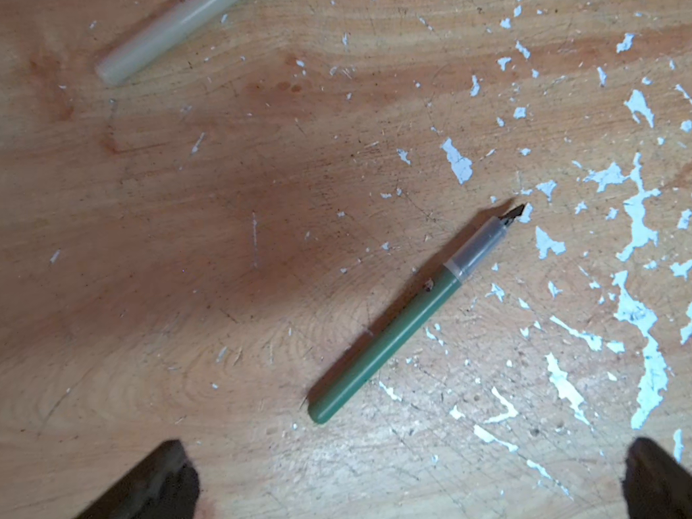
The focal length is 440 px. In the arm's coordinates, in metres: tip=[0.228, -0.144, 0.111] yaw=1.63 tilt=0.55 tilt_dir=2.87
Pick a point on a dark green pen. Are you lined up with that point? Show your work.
Dark green pen: at (403, 321)
Where the gripper would land: (357, 349)
Gap right in the image ≈ 0.020 m
Gap up in the image ≈ 0.012 m
Image right, in the arm's axes = (cos(yaw), sin(yaw)) = (cos(1.63), sin(1.63)) = (-0.059, 0.998)
Image up, in the arm's axes = (-sin(yaw), cos(yaw)) = (-0.998, -0.059)
Move = gap right · image right + gap up · image up = 0.020 · (-0.059, 0.998) + 0.012 · (-0.998, -0.059) = (-0.013, 0.019) m
Goal = tip + move = (0.228, -0.144) + (-0.013, 0.019) = (0.215, -0.125) m
Length of the move = √((-0.013)² + 0.019²) = 0.023 m
Lined up (within 0.02 m)? 0.023 ≥ 0.02, so no
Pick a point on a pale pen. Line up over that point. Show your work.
Pale pen: at (206, 2)
Where the gripper would land: (357, 349)
Gap right in the image ≈ -0.060 m
Gap up in the image ≈ 0.131 m
Image right, in the arm's axes = (cos(yaw), sin(yaw)) = (cos(1.63), sin(1.63)) = (-0.059, 0.998)
Image up, in the arm's axes = (-sin(yaw), cos(yaw)) = (-0.998, -0.059)
Move = gap right · image right + gap up · image up = -0.060 · (-0.059, 0.998) + 0.131 · (-0.998, -0.059) = (-0.127, -0.068) m
Goal = tip + move = (0.228, -0.144) + (-0.127, -0.068) = (0.101, -0.212) m
Length of the move = √((-0.127)² + (-0.068)²) = 0.144 m
Lined up to begin with (within 0.02 m)? 0.144 ≥ 0.02, so no
